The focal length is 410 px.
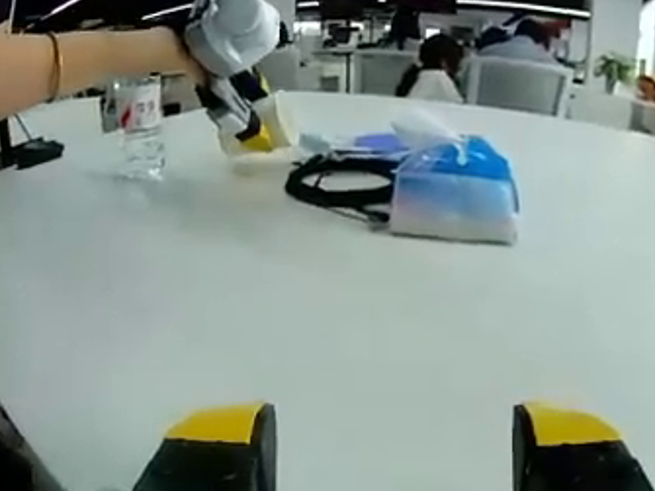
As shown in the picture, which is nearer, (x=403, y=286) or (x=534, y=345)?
(x=534, y=345)

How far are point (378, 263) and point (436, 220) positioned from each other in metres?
0.063

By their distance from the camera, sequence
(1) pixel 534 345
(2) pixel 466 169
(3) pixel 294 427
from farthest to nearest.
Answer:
(2) pixel 466 169 → (1) pixel 534 345 → (3) pixel 294 427

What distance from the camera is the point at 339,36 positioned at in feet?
14.296

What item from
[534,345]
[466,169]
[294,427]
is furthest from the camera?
[466,169]

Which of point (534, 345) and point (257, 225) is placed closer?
point (534, 345)

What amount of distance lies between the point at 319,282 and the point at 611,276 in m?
0.214

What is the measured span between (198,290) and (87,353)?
8.7cm

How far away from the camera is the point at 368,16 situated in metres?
4.312

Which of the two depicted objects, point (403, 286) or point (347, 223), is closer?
point (403, 286)

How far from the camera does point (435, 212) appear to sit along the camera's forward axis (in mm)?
313

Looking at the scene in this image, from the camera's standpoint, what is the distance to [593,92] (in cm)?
287.5

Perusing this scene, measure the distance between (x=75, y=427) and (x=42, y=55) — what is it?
0.903 ft

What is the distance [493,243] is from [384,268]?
10.0 centimetres

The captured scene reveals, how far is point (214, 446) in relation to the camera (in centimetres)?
8.5

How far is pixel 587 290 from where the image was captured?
24.3 cm

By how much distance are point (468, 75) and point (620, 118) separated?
232.6 cm

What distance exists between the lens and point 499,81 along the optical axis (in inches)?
62.92

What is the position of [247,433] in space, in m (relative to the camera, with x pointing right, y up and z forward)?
(-0.020, -0.045, 0.091)

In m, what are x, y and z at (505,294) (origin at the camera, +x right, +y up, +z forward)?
(0.114, -0.033, 0.248)

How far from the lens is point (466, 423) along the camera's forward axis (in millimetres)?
159

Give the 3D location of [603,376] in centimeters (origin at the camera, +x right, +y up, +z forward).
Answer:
(13.8, -7.0, 17.0)

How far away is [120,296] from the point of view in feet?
0.835
